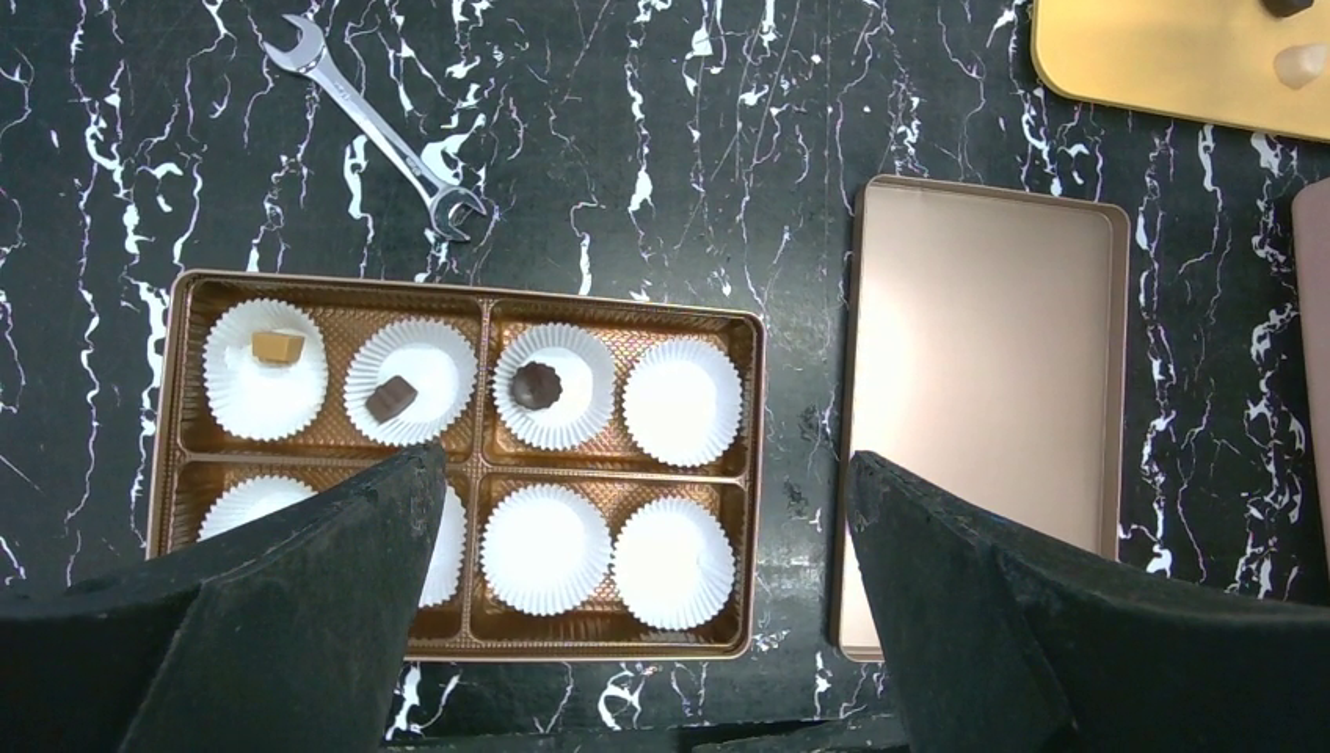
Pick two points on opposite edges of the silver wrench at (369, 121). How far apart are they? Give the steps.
Real span ~ 14.3 cm
Edges: (297, 46), (460, 217)
Span in the image = sqrt((460 - 297)**2 + (217 - 46)**2) = 236 px
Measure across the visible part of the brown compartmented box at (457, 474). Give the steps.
Real span ~ 32.2 cm
Edges: (156, 454), (755, 495)
Span in the image = sqrt((755 - 156)**2 + (495 - 454)**2) = 600 px
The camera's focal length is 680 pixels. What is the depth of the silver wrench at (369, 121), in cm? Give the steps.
Depth = focal length * real span / span in the image = 680 * 14.3 / 236 = 41.2 cm
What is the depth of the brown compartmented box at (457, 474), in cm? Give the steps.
Depth = focal length * real span / span in the image = 680 * 32.2 / 600 = 36.5 cm
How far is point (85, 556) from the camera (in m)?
0.39
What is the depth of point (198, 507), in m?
0.37
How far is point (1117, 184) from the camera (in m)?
0.49
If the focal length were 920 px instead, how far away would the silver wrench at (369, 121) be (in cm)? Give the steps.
Depth = focal length * real span / span in the image = 920 * 14.3 / 236 = 55.7 cm
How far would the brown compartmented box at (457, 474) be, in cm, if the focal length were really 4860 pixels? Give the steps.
Depth = focal length * real span / span in the image = 4860 * 32.2 / 600 = 260.8 cm
